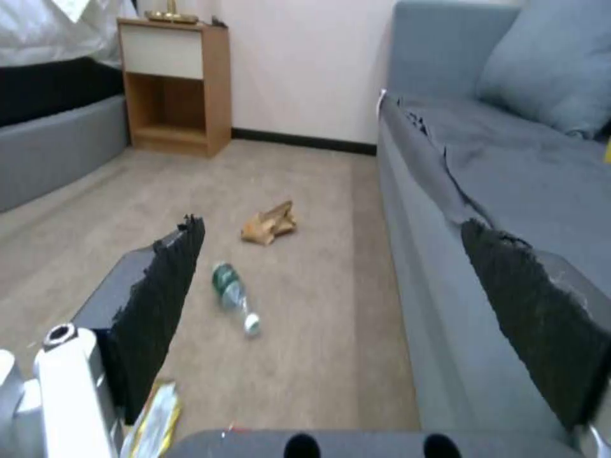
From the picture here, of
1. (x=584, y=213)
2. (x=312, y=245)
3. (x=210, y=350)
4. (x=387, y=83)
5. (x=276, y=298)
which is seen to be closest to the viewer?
(x=584, y=213)

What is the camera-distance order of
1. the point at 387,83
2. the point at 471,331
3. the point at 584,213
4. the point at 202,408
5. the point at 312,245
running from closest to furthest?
1. the point at 471,331
2. the point at 584,213
3. the point at 202,408
4. the point at 312,245
5. the point at 387,83

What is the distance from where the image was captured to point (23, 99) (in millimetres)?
1021

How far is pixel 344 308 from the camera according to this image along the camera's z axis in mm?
760

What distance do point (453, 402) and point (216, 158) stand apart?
53.18 inches

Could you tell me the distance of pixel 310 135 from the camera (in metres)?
1.738

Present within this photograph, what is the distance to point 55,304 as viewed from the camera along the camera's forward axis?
0.693 meters

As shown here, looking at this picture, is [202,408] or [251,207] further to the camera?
[251,207]

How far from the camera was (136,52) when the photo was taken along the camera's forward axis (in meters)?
1.375

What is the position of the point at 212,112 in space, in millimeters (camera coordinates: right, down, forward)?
(-451, -430, 1498)

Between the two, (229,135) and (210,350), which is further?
(229,135)

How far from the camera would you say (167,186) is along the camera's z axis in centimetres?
122.0

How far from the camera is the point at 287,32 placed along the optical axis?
1.585 m

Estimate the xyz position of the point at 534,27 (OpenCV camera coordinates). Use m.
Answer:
(0.774, -0.516, 1.042)

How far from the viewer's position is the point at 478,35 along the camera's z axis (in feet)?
4.410

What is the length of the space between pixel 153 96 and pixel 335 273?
1327 mm

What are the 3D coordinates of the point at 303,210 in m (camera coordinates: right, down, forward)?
(-0.010, -0.056, 1.148)

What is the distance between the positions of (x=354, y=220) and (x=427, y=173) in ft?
1.804

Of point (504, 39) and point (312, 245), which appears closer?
point (312, 245)

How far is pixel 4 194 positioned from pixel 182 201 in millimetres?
516

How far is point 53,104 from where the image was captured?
1.126 metres

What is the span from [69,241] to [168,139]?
27.90 inches

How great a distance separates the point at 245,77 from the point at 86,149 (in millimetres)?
806
